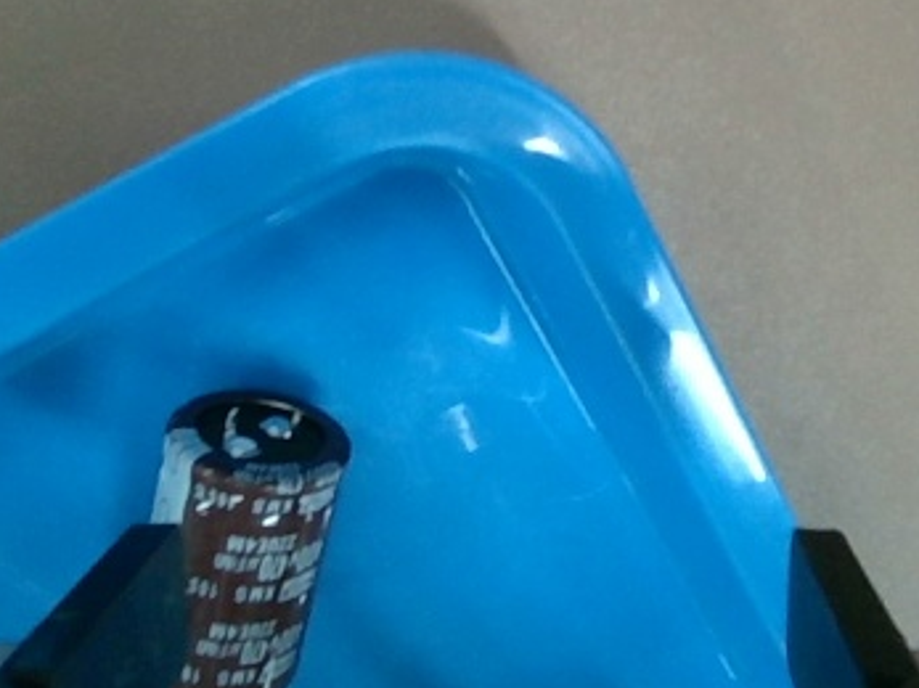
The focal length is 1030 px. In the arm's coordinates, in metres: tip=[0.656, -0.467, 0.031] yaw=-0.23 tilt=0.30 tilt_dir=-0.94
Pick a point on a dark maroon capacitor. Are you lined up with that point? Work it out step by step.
Dark maroon capacitor: at (252, 469)
Going straight down, the gripper lands at: (456, 474)
Error right in the image: about -0.035 m
Error up in the image: about 0.021 m
Image right, in the arm's axes = (cos(yaw), sin(yaw)) = (cos(-0.23), sin(-0.23)) = (0.974, -0.228)
Image up, in the arm's axes = (-sin(yaw), cos(yaw)) = (0.228, 0.974)
Move = error right * image right + error up * image up = -0.035 * (0.974, -0.228) + 0.021 * (0.228, 0.974) = (-0.029, 0.028) m
New position = tip + move = (0.656, -0.467) + (-0.029, 0.028) = (0.627, -0.439) m
Length of the move = sqrt((-0.029)^2 + 0.028^2) = 0.040 m
Lined up (within 0.02 m)? 0.040 >= 0.02, so no
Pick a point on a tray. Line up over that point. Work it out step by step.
Tray: at (411, 239)
Going straight down, the gripper lands at: (456, 474)
Error right in the image: about -0.006 m
Error up in the image: about 0.048 m
Image right, in the arm's axes = (cos(yaw), sin(yaw)) = (cos(-0.23), sin(-0.23)) = (0.974, -0.228)
Image up, in the arm's axes = (-sin(yaw), cos(yaw)) = (0.228, 0.974)
Move = error right * image right + error up * image up = -0.006 * (0.974, -0.228) + 0.048 * (0.228, 0.974) = (0.005, 0.048) m
New position = tip + move = (0.656, -0.467) + (0.005, 0.048) = (0.661, -0.419) m
Length of the move = sqrt(0.005^2 + 0.048^2) = 0.048 m
Lined up before moving (within 0.02 m)? 0.048 >= 0.02, so no
